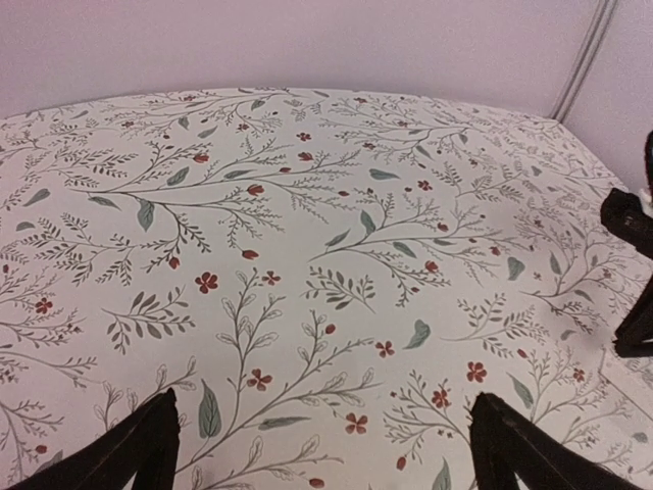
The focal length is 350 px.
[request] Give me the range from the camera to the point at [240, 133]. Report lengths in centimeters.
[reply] 36.5 cm
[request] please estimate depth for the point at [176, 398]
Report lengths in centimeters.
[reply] 17.5 cm
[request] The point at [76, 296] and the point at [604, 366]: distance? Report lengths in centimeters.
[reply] 43.1 cm
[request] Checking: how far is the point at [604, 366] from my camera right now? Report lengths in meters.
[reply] 0.224 m
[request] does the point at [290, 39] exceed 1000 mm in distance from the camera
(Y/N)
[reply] N
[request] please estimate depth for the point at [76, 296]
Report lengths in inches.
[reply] 8.0 in
